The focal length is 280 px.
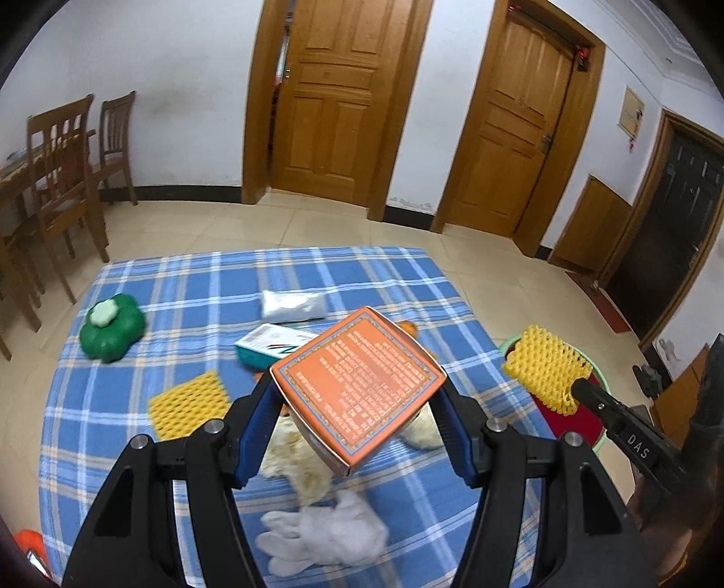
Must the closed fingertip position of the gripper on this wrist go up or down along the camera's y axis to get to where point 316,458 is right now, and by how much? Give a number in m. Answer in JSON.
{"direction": "down", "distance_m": 0.072}

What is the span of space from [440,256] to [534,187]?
120.1 cm

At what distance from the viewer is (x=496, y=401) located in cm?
26.7

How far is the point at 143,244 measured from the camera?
1.241 metres

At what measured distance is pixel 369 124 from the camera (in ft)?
5.222

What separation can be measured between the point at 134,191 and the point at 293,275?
2167mm

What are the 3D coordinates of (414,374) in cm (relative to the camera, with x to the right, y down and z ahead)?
(1.9, 2.6, 9.2)

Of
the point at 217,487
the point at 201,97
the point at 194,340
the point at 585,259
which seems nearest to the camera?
the point at 217,487

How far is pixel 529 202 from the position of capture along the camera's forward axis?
6.343ft

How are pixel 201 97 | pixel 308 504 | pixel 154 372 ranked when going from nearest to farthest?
pixel 308 504 → pixel 154 372 → pixel 201 97

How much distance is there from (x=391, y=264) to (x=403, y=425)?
368 millimetres

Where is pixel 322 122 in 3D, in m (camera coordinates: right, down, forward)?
(-0.247, -1.220, 1.637)

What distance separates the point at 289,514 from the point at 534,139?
2.454m

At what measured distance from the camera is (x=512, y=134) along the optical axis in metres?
1.575

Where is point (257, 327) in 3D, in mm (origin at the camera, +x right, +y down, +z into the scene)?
(-112, 31, 295)

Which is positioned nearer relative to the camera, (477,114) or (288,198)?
(477,114)

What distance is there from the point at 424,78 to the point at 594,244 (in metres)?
2.072

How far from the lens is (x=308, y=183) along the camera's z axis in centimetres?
193.6

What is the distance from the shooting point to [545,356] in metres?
0.191

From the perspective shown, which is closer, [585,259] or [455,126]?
[455,126]

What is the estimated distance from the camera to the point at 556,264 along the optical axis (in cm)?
203.6

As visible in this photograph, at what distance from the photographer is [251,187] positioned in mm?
1689

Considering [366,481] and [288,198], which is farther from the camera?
[288,198]

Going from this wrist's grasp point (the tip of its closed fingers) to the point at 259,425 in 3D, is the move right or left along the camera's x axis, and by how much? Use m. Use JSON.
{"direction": "left", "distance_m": 0.032}

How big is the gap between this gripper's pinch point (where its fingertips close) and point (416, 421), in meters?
0.108

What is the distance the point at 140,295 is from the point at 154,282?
0.097 feet

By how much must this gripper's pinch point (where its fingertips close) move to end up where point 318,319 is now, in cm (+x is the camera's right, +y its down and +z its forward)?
(-4.6, -1.2, 19.0)
